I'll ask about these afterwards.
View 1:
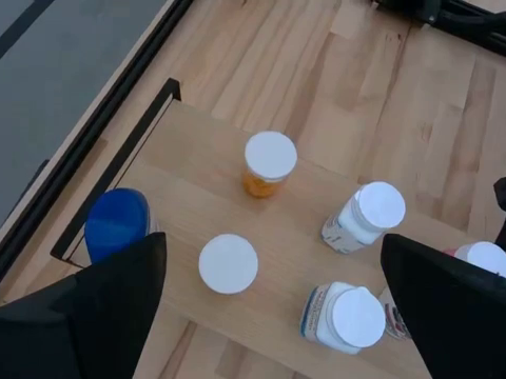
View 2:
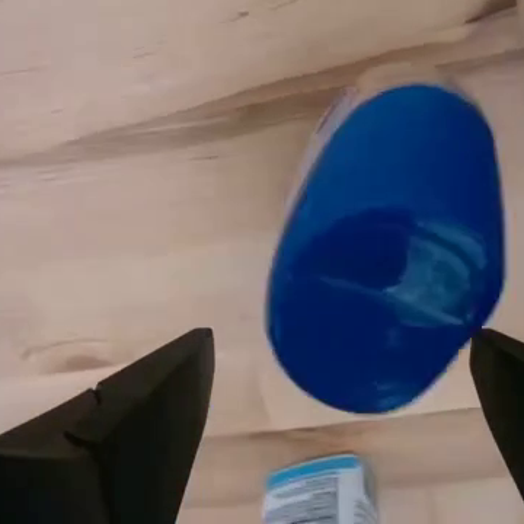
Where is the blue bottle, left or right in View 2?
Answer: right
